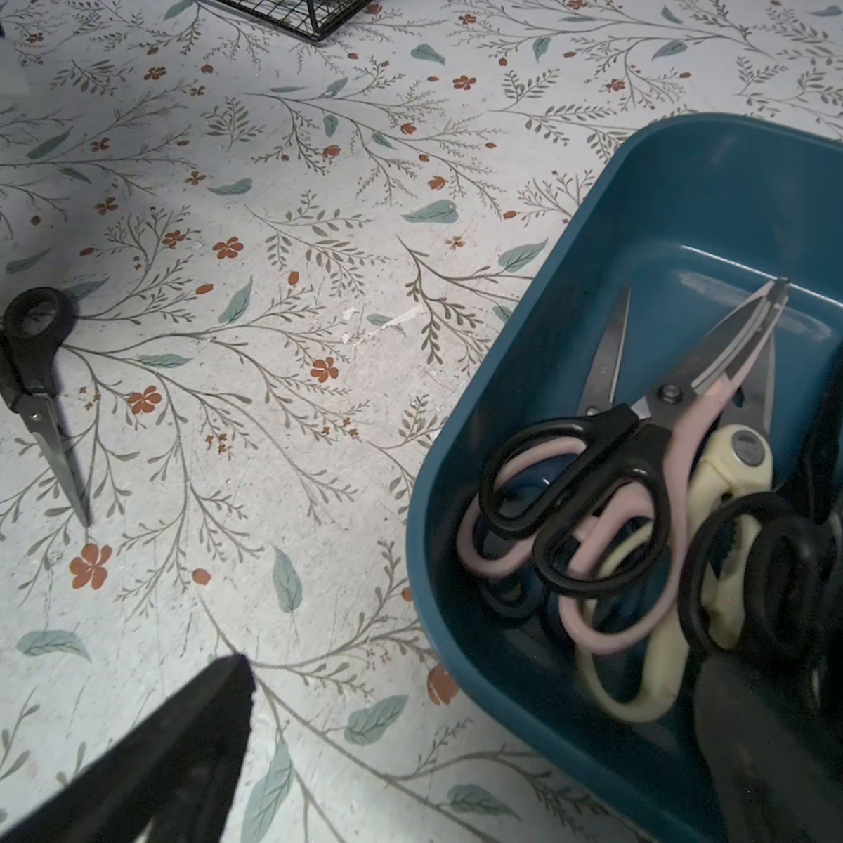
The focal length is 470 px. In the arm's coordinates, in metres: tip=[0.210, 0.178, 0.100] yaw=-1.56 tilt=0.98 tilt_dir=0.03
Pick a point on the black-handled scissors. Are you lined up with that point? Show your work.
Black-handled scissors: at (39, 314)
Going straight down, the gripper lands at: (485, 686)
Error right in the picture ≈ -0.248 m
Error up in the picture ≈ 0.167 m
Picture right, in the arm's axes = (cos(yaw), sin(yaw)) = (cos(-1.56), sin(-1.56)) = (0.011, -1.000)
Picture up, in the arm's axes = (-sin(yaw), cos(yaw)) = (1.000, 0.011)
Move = error right * picture right + error up * picture up = -0.248 * (0.011, -1.000) + 0.167 * (1.000, 0.011) = (0.164, 0.250) m
Target = tip + move = (0.210, 0.178) + (0.164, 0.250) = (0.374, 0.428) m
Distance to move = sqrt(0.164^2 + 0.250^2) = 0.299 m
Lined up (within 0.02 m)? 0.299 >= 0.02, so no
